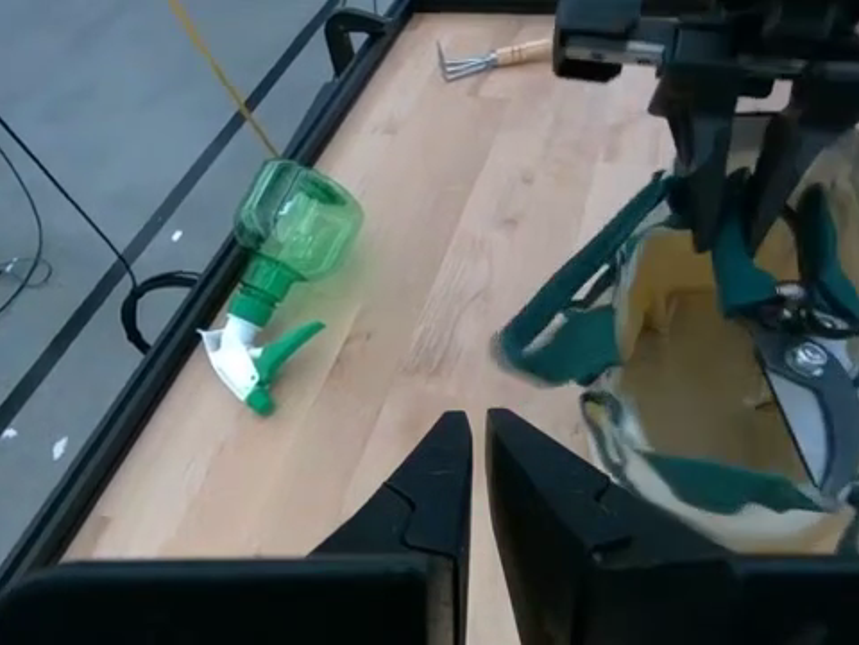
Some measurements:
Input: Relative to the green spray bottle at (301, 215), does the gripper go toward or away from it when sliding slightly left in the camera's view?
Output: Toward.
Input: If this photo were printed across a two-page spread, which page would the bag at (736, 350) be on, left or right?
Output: Right.
